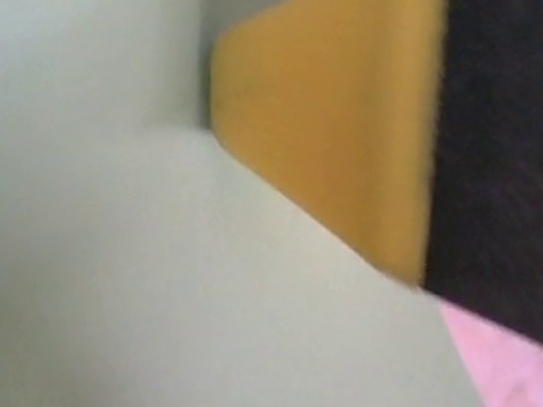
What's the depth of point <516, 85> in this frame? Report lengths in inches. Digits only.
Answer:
3.0
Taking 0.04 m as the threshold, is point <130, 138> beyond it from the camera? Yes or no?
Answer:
Yes.
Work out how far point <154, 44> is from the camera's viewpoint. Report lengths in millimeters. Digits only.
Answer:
106
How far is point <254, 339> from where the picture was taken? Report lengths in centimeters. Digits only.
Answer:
11.6
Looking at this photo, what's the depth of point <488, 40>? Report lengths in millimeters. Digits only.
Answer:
75
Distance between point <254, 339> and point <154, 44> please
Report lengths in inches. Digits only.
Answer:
1.8
